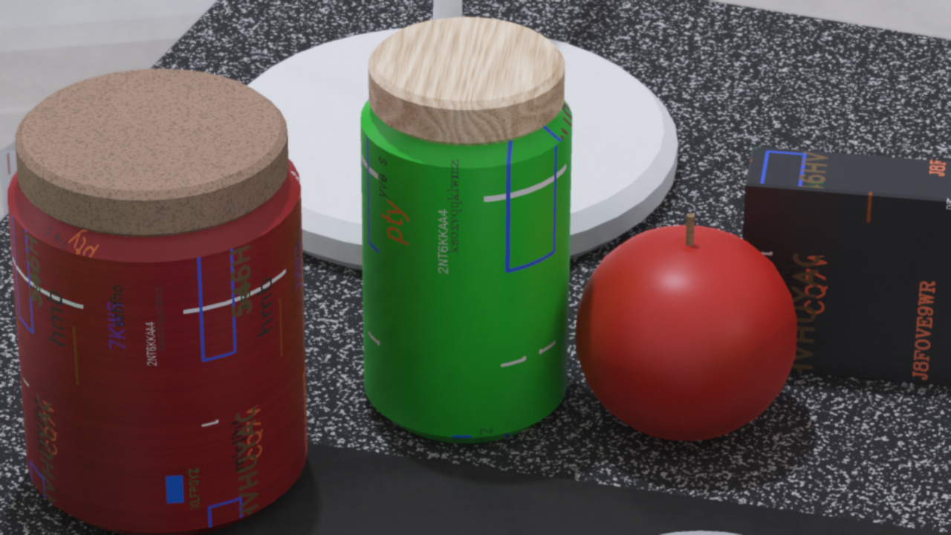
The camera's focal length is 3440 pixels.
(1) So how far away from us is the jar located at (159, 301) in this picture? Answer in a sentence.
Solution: The camera sees the jar located at (159, 301) at a depth of 0.972 m.
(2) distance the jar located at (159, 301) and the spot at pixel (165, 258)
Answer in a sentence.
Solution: The segment joining the jar located at (159, 301) and the spot at pixel (165, 258) has a length of 0.014 m.
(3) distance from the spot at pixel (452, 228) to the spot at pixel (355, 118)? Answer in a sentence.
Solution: The 3D distance between the spot at pixel (452, 228) and the spot at pixel (355, 118) comes to 0.200 m.
